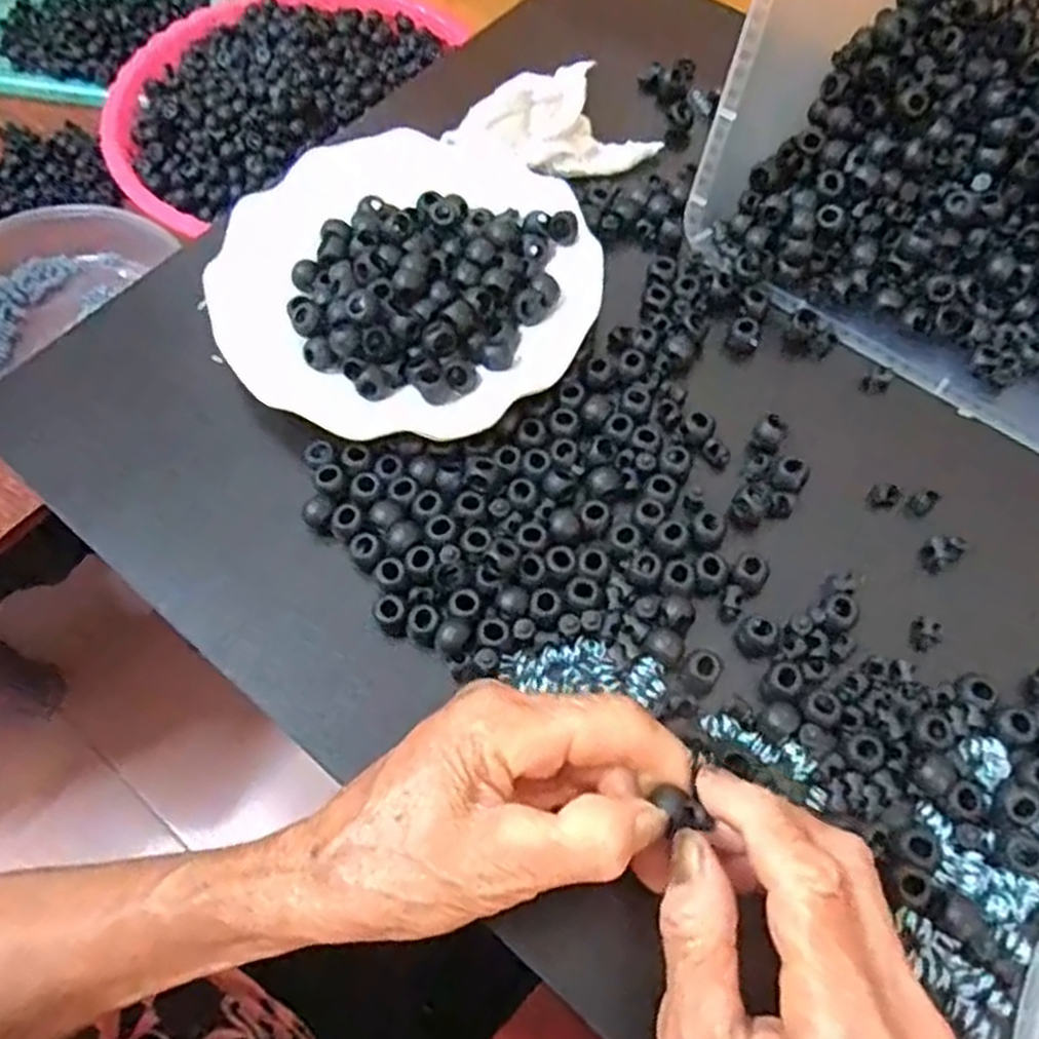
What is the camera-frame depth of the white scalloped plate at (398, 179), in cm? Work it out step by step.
Opposite edges: (202, 282), (603, 282)
Physical size parallel to the image plane ≈ 19.3 cm
Size in pixels = 603 - 202 = 401 px
Focal length ≈ 820 px
Depth = focal length · physical size / size in pixels = 820 · 19.3 / 401 = 39.5 cm
